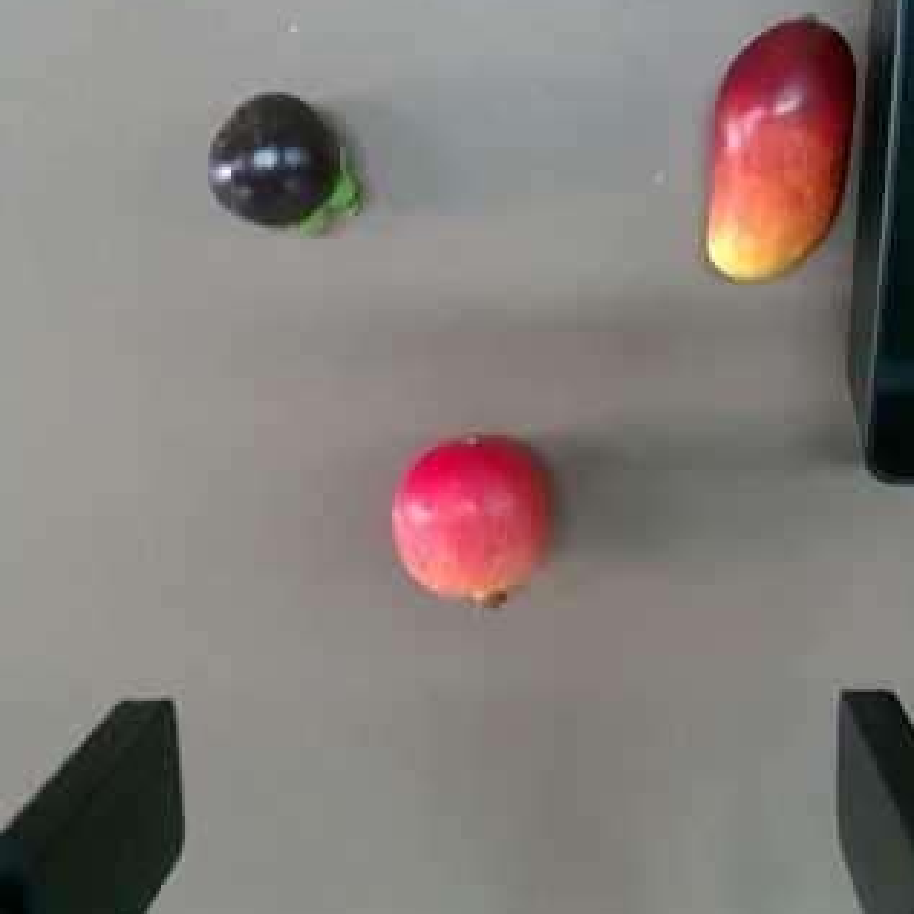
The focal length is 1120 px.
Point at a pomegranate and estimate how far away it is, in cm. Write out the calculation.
Pixel: (477, 517)
Opposite edges: (469, 439), (469, 601)
Size in pixels = 601 - 439 = 162 px
Actual size ≈ 7.8 cm
Depth = focal length · actual size / size in pixels = 1120 · 7.8 / 162 = 53.9 cm
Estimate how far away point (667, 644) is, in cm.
60.6
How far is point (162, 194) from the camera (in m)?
0.564
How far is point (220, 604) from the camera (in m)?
0.614
